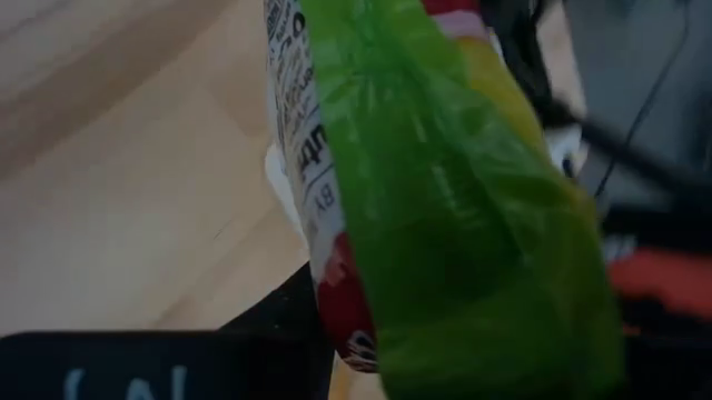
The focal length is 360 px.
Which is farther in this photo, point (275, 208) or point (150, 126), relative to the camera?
point (275, 208)

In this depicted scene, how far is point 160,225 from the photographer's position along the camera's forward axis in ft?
0.730

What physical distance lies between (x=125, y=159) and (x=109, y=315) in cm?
9.3

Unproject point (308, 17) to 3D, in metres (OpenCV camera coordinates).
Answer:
(-0.010, -0.036, 0.068)

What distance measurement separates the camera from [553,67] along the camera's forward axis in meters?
0.435

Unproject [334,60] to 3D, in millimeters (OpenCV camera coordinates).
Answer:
(-4, -26, 65)

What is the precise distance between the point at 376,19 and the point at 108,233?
0.695ft

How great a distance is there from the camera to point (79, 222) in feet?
0.649

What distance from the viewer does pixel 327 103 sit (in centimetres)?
6.4

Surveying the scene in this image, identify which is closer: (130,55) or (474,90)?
(474,90)

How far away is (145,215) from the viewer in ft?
0.709

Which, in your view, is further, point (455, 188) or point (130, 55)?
point (130, 55)

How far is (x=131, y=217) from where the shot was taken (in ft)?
0.697

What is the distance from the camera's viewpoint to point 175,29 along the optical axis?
0.212 metres

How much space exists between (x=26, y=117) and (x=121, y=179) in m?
0.050

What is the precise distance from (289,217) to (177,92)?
11.2 centimetres

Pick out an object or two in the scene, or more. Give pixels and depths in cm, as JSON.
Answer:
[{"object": "green noodle packet", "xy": [445, 211], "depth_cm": 5.4}]

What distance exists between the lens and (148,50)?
20.5 centimetres
